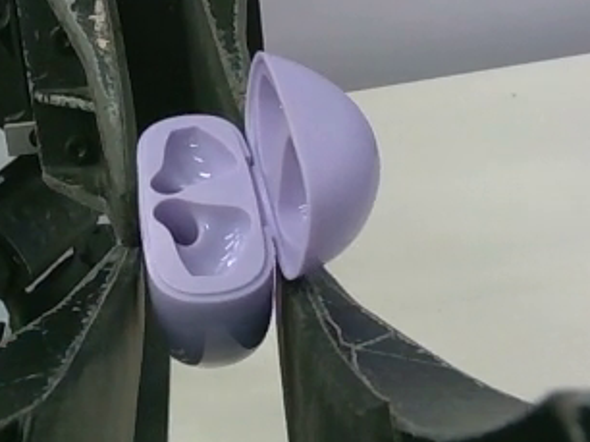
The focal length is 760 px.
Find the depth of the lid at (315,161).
10.8cm.
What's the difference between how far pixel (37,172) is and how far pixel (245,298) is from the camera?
34.1cm.
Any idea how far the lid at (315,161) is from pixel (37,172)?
38.2cm.
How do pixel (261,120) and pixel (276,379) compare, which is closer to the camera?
Pixel (261,120).
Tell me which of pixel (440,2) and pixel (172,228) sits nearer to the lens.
Pixel (172,228).
